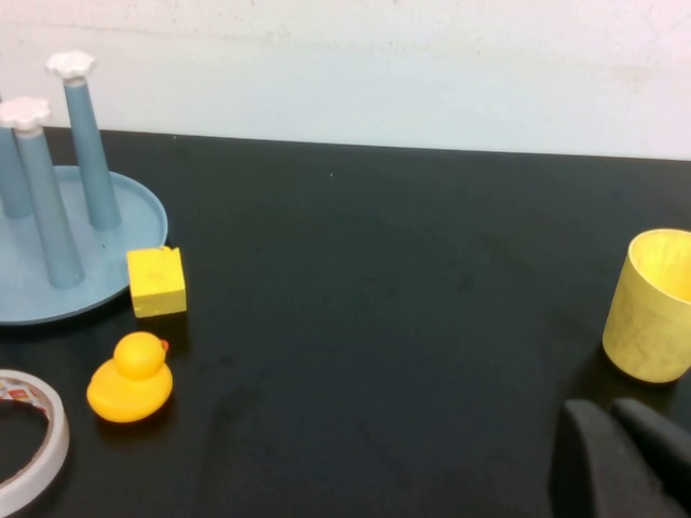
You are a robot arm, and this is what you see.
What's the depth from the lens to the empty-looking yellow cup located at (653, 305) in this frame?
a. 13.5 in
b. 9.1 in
a

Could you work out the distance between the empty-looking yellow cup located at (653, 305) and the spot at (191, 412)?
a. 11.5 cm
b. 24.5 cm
b

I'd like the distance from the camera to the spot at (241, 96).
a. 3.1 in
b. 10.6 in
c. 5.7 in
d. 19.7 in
d

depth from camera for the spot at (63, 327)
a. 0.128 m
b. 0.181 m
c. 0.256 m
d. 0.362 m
d

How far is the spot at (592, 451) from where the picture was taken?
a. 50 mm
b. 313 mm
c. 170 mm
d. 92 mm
d

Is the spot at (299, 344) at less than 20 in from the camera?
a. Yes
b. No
a

